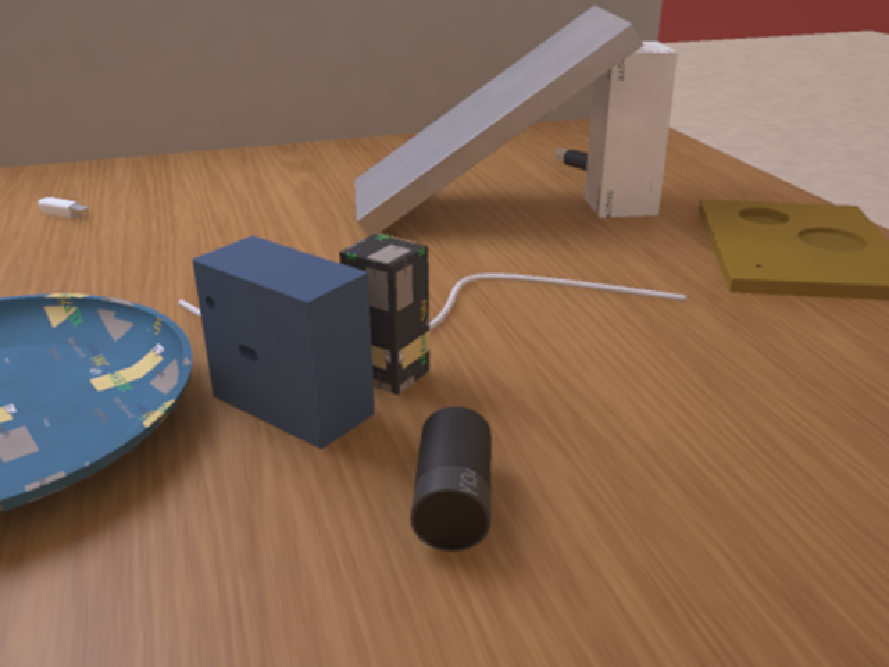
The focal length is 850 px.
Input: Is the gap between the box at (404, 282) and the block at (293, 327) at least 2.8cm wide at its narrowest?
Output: no
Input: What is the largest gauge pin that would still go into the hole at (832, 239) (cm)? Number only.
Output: 4.8
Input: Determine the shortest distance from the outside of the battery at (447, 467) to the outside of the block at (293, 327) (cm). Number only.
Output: 4.6
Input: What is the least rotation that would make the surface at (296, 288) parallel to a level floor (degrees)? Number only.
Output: 1
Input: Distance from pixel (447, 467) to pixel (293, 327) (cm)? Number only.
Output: 10.1
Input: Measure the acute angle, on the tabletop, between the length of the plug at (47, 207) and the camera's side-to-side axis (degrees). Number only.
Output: 24
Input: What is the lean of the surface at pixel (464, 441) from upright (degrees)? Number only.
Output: 74
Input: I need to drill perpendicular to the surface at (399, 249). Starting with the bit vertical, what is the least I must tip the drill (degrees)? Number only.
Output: 0
